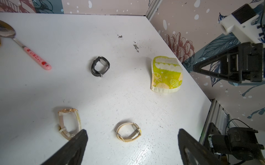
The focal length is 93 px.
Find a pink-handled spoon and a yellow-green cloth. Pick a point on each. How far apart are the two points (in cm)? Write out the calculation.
Pink-handled spoon: pixel (28, 52), depth: about 24.8 cm
Yellow-green cloth: pixel (166, 74), depth: about 37.9 cm
Difference in the image plane: about 41.8 cm
Depth difference = 37.9 - 24.8 = 13.1 cm
Straight-line distance = sqrt(difference in the image plane^2 + depth difference^2) = sqrt(41.8^2 + 13.1^2) = 43.8 cm
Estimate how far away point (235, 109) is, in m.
0.562
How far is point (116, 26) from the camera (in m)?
0.479
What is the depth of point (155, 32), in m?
0.639
